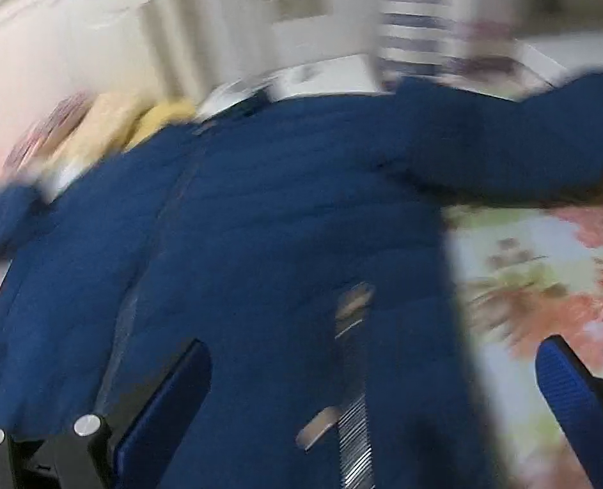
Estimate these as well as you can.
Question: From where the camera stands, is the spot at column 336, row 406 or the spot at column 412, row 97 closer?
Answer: The spot at column 336, row 406.

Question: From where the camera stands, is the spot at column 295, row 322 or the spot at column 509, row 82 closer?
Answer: The spot at column 295, row 322.

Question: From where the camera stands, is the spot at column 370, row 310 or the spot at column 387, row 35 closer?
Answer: The spot at column 370, row 310.

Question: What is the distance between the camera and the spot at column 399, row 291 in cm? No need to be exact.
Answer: 28 cm.

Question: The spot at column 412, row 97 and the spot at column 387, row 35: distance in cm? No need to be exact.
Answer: 60 cm.

